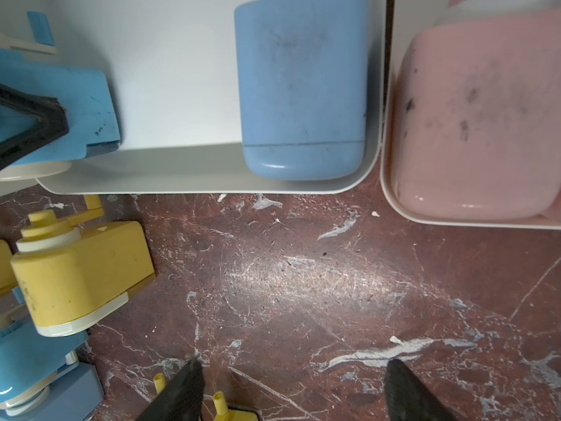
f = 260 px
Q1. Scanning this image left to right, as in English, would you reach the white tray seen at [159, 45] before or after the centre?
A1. Before

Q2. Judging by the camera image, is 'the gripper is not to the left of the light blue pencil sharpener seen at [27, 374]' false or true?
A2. True

